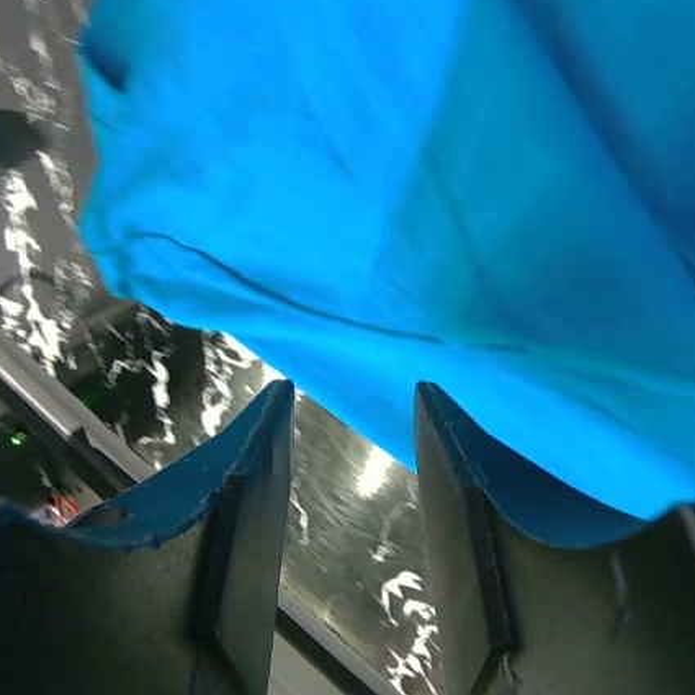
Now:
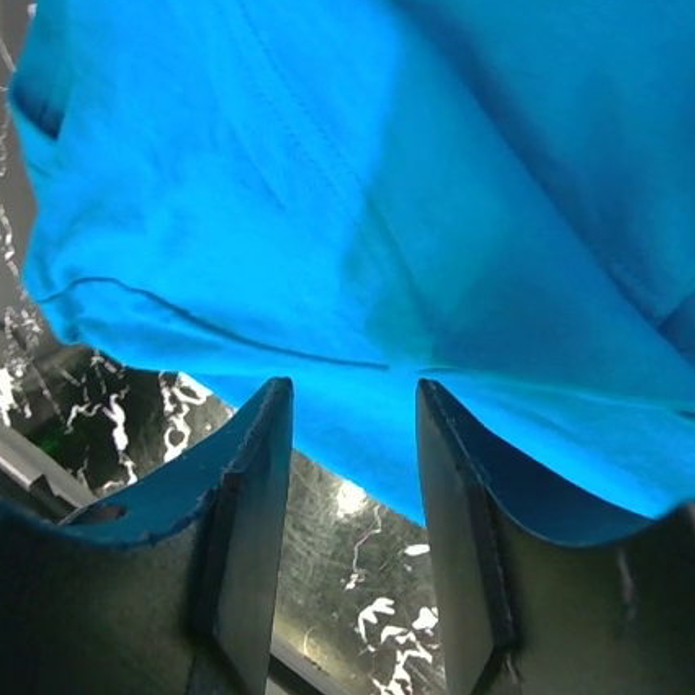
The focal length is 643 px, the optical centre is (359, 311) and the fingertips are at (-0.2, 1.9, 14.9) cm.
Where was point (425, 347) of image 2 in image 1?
[481, 322]
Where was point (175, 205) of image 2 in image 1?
[236, 164]
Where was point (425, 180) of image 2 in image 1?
[495, 150]
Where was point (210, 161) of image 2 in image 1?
[275, 121]
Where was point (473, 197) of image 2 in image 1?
[543, 169]
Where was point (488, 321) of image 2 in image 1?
[546, 298]
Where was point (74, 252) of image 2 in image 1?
[131, 206]
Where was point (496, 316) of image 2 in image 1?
[556, 294]
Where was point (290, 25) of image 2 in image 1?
out of view
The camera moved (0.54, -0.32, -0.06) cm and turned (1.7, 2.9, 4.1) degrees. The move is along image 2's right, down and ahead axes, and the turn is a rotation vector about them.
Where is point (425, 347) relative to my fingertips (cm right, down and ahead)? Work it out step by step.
Same point in image 1: (481, 322)
Lens distortion: small
With the camera's turn undone = (481, 322) rotated by (-1.7, -2.9, -4.1) degrees = (449, 333)
Shift in x = 449 − 425 = 24 px
Pixels from centre = 449 − 359 = 90 px
Depth = (focal length × move right − pixels from centre × move ahead) / shift = (643 × 0.54 − 90 × (-0.06)) / 24 = (347.22 − (-5.4)) / 24 = 352.62 / 24 = 14.7 cm
Right of the camera = (x − centre x) × depth / focal length = (425 − 359) × 14.7 / 643 = 1.5 cm
Down from the camera = (y − centre y) × depth / focal length = (347 − 311) × 14.7 / 643 = 0.8 cm
From the fingertips = (right, down, depth) − fingertips = (1.5, 0.8, 14.7) − (-0.2, 1.9, 14.9) = (1.7, -1.1, -0.2) cm
Would the fingertips close on that exact spot? maybe
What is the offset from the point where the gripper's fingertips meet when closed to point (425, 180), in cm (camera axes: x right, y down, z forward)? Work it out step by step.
Same point in image 1: (495, 150)
Lens distortion: small
With the camera's turn undone = (495, 150) rotated by (-1.7, -2.9, -4.1) degrees = (450, 163)
Shift in x = 450 − 425 = 25 px
Pixels from centre = 450 − 359 = 91 px
Depth = (focal length × move right − pixels from centre × move ahead) / shift = (643 × 0.54 − 91 × (-0.06)) / 25 = (347.22 − (-5.46)) / 25 = 352.68 / 25 = 14.1 cm
Right of the camera = (x − centre x) × depth / focal length = (425 − 359) × 14.1 / 643 = 1.4 cm
Down from the camera = (y − centre y) × depth / focal length = (180 − 311) × 14.1 / 643 = -2.9 cm
From the fingertips = (right, down, depth) − fingertips = (1.4, -2.9, 14.1) − (-0.2, 1.9, 14.9) = (1.6, -4.8, -0.8) cm
Would the fingertips close on that exact spot? no
